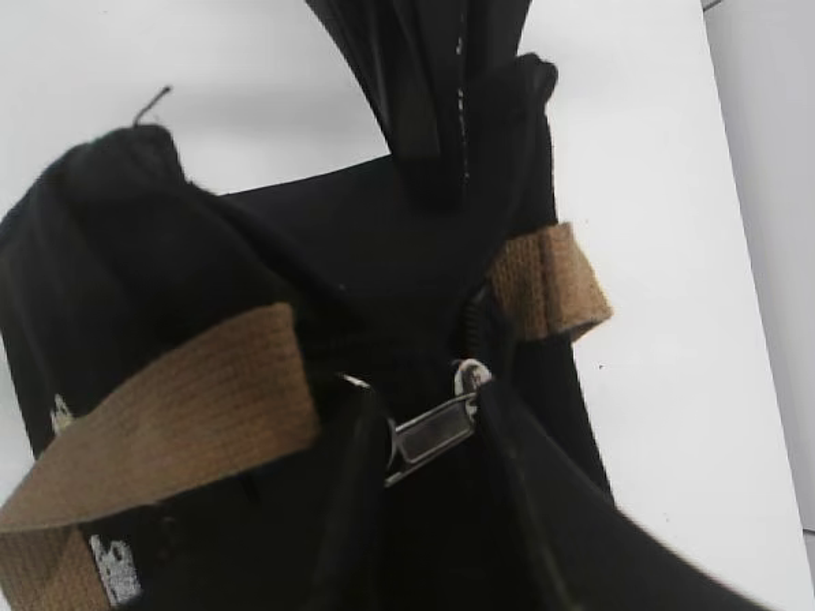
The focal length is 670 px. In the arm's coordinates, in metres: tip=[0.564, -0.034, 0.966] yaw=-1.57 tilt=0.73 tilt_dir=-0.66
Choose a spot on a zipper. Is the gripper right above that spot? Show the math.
Zipper: pixel (470, 319)
Spot straight below the gripper: (417, 441)
Error right in the image ≈ 0.018 m
Error up in the image ≈ 0.025 m
Image right, in the arm's axes = (cos(yaw), sin(yaw)) = (cos(-1.57), sin(-1.57)) = (0.001, -1.000)
Image up, in the arm's axes = (-sin(yaw), cos(yaw)) = (1.000, 0.001)
Move = error right × image right + error up × image up = 0.018 × (0.001, -1.000) + 0.025 × (1.000, 0.001) = (0.025, -0.018) m
New position = tip + move = (0.564, -0.034) + (0.025, -0.018) = (0.589, -0.052) m
Distance to move = √(0.025² + (-0.018)²) = 0.031 m
Lined up (within 0.02 m)? 0.031 ≥ 0.02, so no
